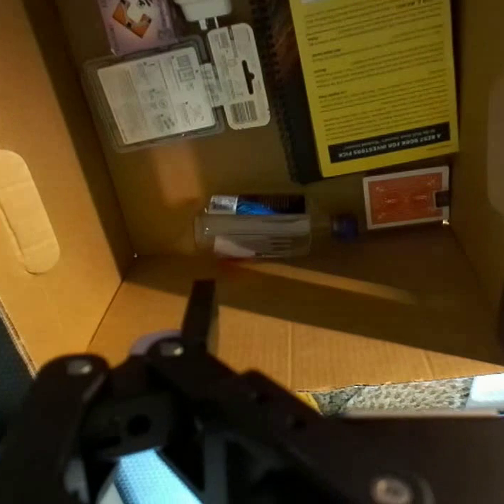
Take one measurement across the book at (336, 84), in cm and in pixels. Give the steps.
Real size: about 17.5 cm
Endpoints: (270, 89), (453, 77)
Apparent size = sqrt((453 - 270)^2 + (89 - 77)^2) = 183 px
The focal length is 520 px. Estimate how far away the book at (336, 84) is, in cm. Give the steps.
Distance = focal length * real size / apparent size = 520 * 17.5 / 183 = 49.7 cm
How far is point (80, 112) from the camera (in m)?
0.522
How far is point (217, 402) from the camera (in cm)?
9.1
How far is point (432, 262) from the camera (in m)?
0.536
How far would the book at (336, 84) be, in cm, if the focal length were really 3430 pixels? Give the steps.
Distance = focal length * real size / apparent size = 3430 * 17.5 / 183 = 328.0 cm
